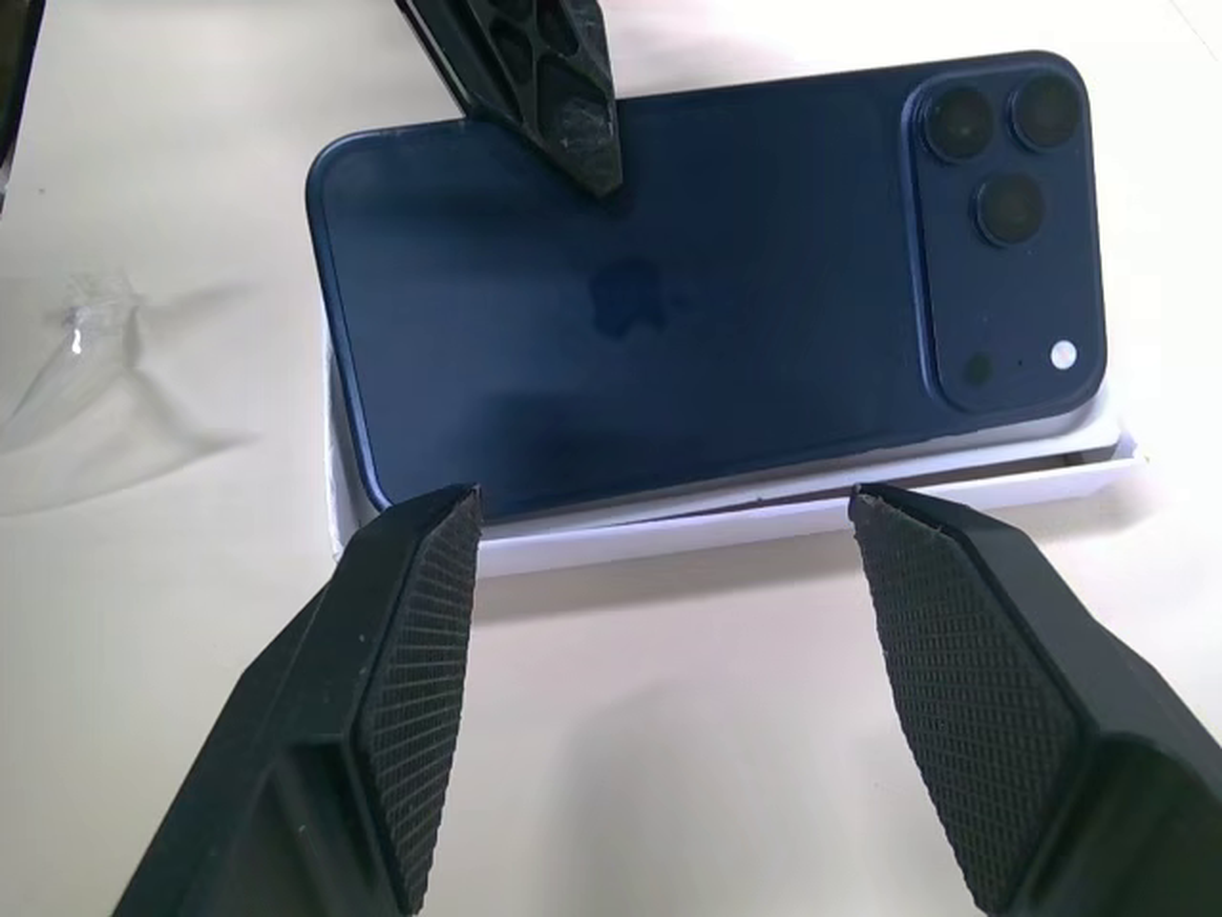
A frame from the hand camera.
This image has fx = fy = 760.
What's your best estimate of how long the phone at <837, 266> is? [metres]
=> 0.151 metres end to end.
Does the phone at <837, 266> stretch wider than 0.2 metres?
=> no
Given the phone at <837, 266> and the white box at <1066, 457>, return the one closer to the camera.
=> The phone is closer to the camera.
